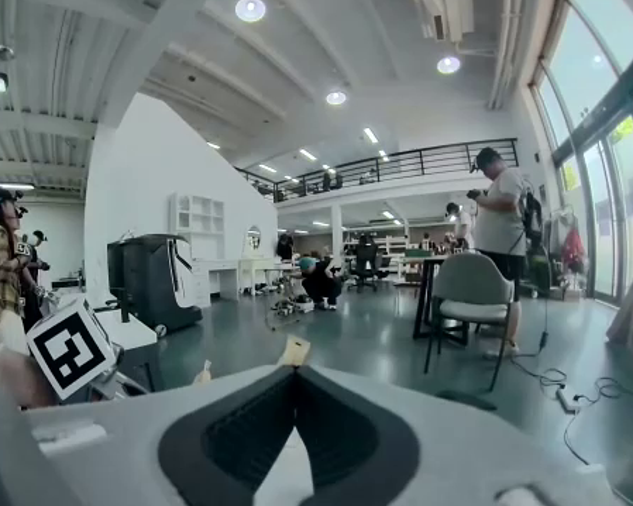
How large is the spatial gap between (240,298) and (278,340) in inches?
89.25

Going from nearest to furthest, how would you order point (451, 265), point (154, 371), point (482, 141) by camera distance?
1. point (154, 371)
2. point (451, 265)
3. point (482, 141)

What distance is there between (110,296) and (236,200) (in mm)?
3282

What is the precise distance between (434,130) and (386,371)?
639.4 cm

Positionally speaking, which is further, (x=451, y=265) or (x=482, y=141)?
(x=482, y=141)

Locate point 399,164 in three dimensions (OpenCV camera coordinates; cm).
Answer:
(246.4, -260.9, 586.9)

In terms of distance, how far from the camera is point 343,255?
6.63 m

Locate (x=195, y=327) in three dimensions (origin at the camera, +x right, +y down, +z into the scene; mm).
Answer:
(-1391, 863, 2140)

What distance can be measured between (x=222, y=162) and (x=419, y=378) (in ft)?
15.36

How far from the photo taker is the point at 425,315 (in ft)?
7.16

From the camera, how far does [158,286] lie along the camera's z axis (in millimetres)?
1787

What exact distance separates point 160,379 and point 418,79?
8.00m

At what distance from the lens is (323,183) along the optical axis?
7.20 metres

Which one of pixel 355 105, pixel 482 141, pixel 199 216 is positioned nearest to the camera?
pixel 199 216

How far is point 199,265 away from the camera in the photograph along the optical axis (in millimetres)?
2955

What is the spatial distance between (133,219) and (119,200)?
333 mm

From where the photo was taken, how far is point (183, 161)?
320.8 cm

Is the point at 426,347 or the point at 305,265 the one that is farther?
the point at 305,265

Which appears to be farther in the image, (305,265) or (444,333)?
(305,265)

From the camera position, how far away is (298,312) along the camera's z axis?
9.456 feet

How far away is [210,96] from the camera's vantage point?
5.35 m

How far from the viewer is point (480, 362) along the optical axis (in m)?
1.24

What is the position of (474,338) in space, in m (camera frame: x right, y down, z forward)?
(1.461, 0.769, 1.642)
